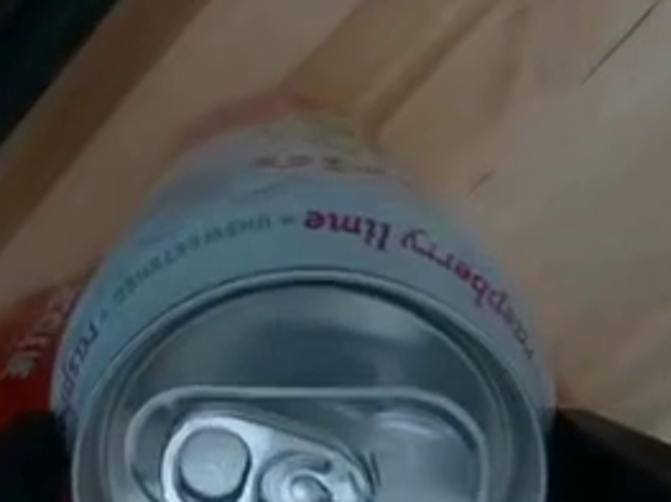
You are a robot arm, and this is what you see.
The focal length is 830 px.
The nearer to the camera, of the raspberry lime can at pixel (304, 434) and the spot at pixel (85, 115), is the raspberry lime can at pixel (304, 434).
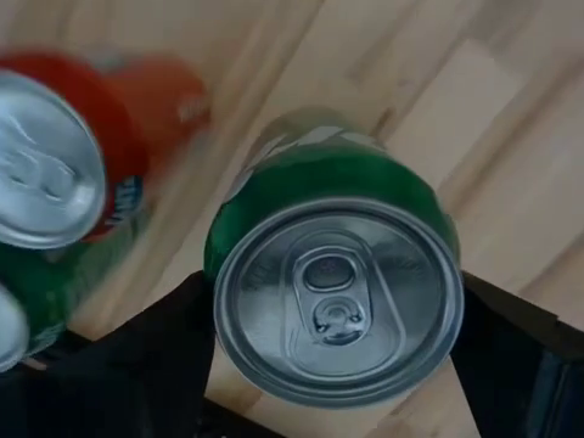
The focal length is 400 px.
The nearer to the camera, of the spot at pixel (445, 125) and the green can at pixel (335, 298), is the green can at pixel (335, 298).
